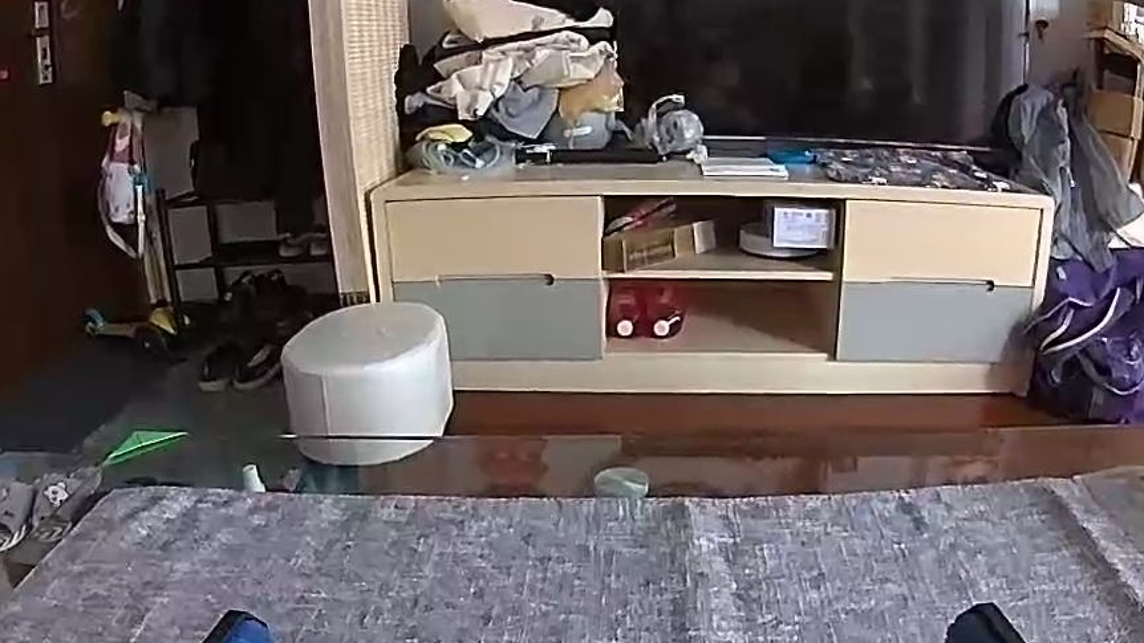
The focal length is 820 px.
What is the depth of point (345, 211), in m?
1.63
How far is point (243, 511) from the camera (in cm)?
60.9
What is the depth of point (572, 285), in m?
1.73
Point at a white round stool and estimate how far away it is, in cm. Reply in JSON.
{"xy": [366, 373], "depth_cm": 133.9}
